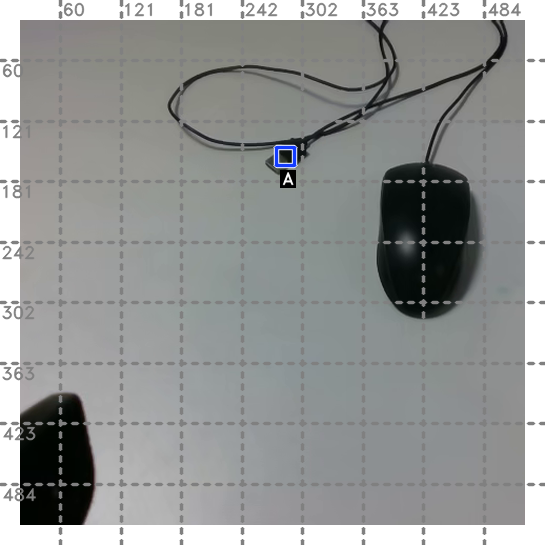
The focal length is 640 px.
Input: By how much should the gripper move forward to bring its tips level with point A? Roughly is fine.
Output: 35 centimeters
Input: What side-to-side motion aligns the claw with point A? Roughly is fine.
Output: Left 3 centimeters
